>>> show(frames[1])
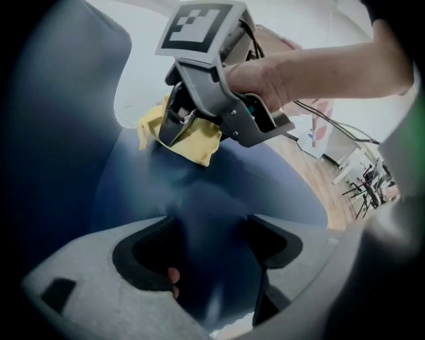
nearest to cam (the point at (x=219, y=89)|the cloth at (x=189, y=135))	point at (x=219, y=89)
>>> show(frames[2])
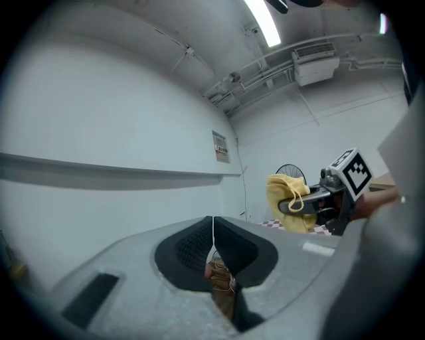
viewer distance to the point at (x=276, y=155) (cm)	174.7
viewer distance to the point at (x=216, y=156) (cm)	158.2
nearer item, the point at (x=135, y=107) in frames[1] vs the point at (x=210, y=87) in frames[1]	point at (x=210, y=87) in frames[1]
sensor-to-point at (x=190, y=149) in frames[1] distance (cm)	15.1
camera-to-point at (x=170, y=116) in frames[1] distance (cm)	11.6
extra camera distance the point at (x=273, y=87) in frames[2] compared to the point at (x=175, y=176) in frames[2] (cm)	52.6
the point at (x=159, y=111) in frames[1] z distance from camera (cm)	14.0
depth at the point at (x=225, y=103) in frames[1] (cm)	8.9
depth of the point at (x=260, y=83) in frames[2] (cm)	159.3
